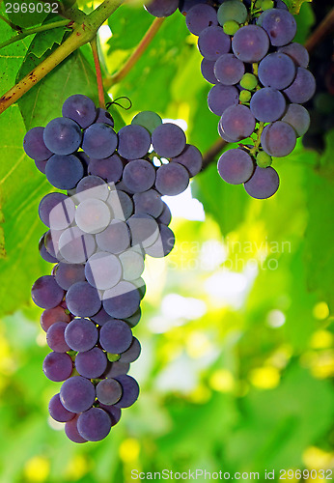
closer one (the grape stem at (97, 72), the point at (12, 225)): the grape stem at (97, 72)
the small grape cluster at (101, 251) distance from the individual purple grape at (122, 300): 2.2 centimeters
lens-to-individual purple grape at (122, 300) distance: 33.3 centimeters
